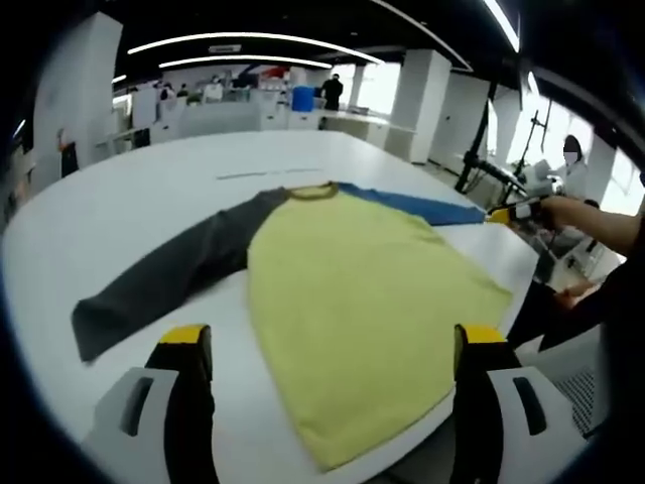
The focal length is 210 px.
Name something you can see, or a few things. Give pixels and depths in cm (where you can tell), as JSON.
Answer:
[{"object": "blue bin", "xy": [302, 98], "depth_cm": 222.7}, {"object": "tripod stand", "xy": [484, 166], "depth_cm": 64.5}, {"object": "white table", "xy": [131, 191]}]

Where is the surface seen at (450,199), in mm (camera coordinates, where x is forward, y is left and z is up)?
(585, -374, 123)

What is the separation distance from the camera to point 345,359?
0.182 metres

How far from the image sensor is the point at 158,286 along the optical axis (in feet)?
0.658

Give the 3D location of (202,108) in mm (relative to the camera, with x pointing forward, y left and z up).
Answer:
(863, 712, 719)

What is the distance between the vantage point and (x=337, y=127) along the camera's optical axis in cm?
299.7

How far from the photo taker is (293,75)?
4.429 m

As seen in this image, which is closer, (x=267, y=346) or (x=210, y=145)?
(x=267, y=346)

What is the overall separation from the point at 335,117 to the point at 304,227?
2.554 metres

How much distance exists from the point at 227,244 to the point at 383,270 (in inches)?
8.72

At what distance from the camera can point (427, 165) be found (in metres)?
4.042

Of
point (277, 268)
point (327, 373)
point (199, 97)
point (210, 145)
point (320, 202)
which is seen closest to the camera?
point (327, 373)

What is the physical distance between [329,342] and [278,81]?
609.0cm

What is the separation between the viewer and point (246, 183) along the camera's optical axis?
0.458 meters

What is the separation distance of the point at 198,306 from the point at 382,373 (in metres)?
0.209

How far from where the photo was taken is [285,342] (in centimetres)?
18.8

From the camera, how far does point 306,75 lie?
4.627m

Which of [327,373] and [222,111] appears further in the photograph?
[222,111]
